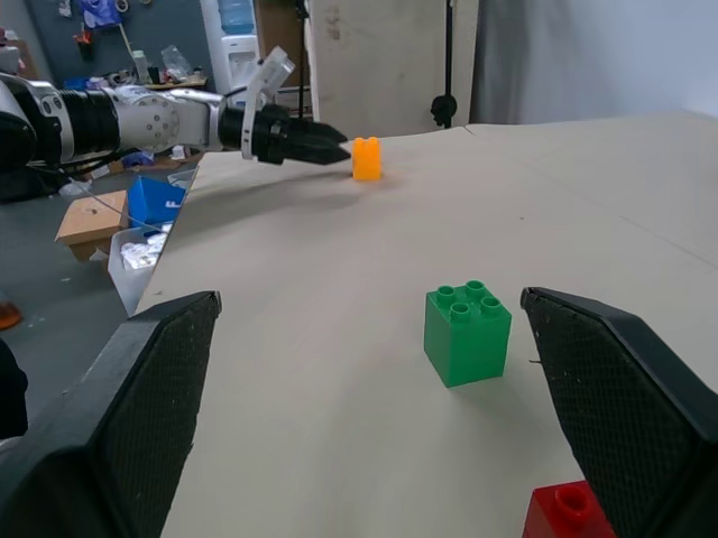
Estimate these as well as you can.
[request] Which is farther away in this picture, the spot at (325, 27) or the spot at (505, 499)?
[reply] The spot at (325, 27).
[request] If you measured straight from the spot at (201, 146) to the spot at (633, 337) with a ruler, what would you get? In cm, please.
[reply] 47.6 centimeters.
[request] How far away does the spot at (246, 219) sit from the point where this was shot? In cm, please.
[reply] 41.8 centimeters.
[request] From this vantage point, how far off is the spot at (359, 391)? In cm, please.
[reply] 22.0 centimeters.
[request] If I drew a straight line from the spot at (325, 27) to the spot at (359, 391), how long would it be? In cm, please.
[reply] 123.7 centimeters.
